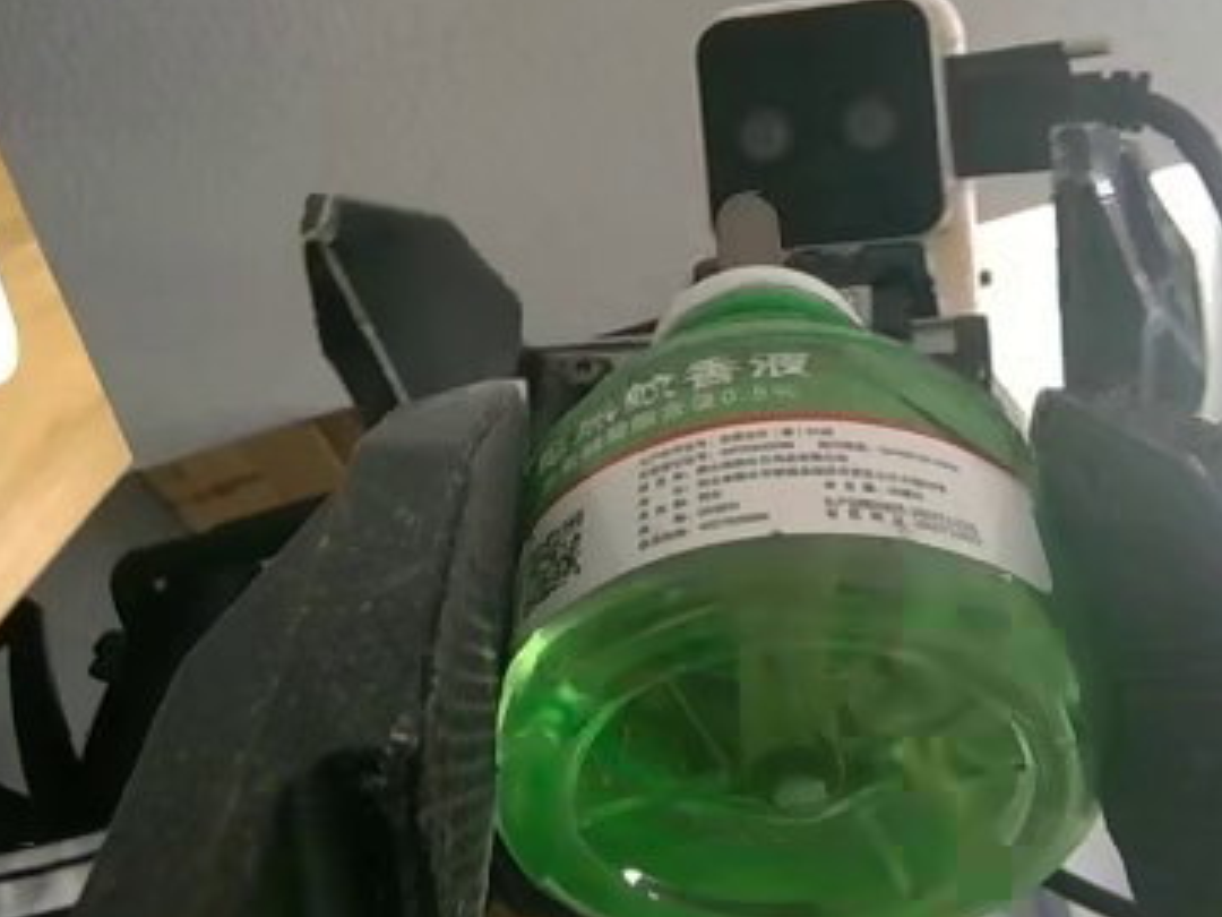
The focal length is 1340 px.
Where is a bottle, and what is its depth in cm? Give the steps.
Location: (789, 714)
Opposite edges: (517, 614), (1053, 614)
Span in pixels = 1053 - 517 = 536 px
Real span ≈ 3.5 cm
Distance = focal length * real span / span in pixels = 1340 * 3.5 / 536 = 8.8 cm
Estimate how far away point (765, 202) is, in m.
0.24
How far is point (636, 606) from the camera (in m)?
0.08
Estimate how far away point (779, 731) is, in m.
0.09
